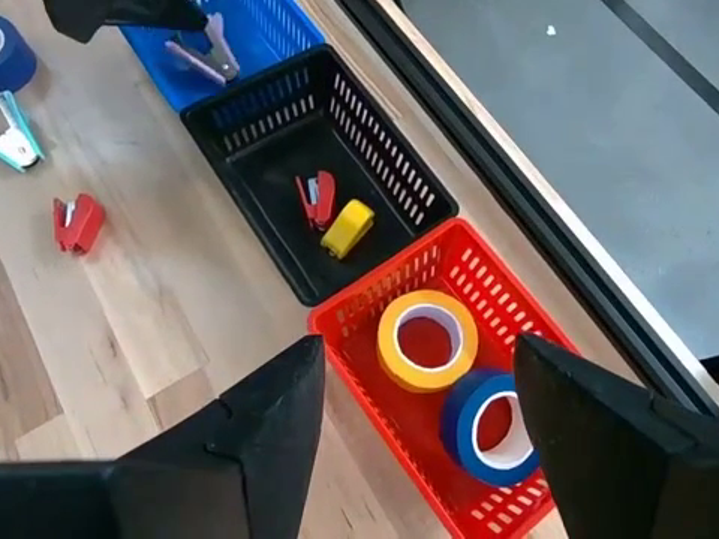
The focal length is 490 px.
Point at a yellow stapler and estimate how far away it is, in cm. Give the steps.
Location: (346, 225)
Opposite edges: (329, 249), (366, 207)
Size in the image = √((366 - 329)² + (249 - 207)²) = 56 px
Physical size ≈ 3.7 cm
Depth = focal length · physical size / size in the image = 490 · 3.7 / 56 = 32.4 cm
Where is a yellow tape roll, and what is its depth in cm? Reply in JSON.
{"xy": [426, 337], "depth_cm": 31.9}
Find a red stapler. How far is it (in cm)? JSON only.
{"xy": [316, 195], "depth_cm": 33.9}
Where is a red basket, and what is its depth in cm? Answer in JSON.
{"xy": [387, 285], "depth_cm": 29.4}
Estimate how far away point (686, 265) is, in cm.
130.0
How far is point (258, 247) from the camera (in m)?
0.341
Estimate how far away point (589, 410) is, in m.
0.075
